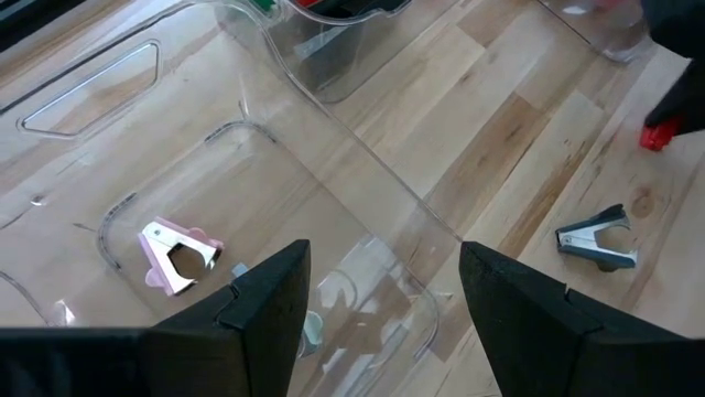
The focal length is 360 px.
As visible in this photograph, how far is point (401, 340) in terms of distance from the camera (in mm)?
260

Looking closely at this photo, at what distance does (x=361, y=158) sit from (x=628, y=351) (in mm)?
254

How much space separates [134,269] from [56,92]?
0.416ft

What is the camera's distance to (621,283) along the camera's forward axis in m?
0.296

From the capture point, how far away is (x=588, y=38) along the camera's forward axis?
0.365m

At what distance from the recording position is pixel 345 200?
0.930ft

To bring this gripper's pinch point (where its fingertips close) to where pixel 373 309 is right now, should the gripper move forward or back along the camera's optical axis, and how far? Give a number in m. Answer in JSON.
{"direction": "forward", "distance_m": 0.154}

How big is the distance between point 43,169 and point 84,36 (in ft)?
0.383

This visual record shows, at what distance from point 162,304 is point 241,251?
2.47 inches

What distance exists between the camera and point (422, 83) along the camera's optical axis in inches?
12.72

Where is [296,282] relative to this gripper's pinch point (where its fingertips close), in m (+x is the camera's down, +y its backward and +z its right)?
(0.001, 0.022, -0.024)

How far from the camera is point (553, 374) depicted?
65 mm

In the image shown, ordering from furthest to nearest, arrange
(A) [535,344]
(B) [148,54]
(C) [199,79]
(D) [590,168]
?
(D) [590,168] > (C) [199,79] > (B) [148,54] > (A) [535,344]

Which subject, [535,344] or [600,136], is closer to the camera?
[535,344]

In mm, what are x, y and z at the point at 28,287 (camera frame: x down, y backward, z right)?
(57, -235, -218)

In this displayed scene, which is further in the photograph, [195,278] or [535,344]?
[195,278]

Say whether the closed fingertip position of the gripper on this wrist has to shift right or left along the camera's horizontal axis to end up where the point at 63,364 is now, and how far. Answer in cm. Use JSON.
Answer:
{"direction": "left", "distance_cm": 3.9}

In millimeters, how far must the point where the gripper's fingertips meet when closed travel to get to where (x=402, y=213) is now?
180

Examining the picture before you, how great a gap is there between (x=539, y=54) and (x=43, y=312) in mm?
462

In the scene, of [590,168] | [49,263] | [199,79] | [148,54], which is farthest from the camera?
[590,168]

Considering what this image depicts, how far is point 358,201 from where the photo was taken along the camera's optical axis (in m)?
0.285

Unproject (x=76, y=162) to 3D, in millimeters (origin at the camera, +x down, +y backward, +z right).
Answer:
(-29, -262, -207)

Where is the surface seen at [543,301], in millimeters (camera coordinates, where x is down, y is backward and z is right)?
(19, -69, 37)

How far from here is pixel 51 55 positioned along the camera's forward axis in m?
0.282

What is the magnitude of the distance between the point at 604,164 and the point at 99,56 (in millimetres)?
390

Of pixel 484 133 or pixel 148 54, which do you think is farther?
pixel 484 133

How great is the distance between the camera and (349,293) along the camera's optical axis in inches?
10.39
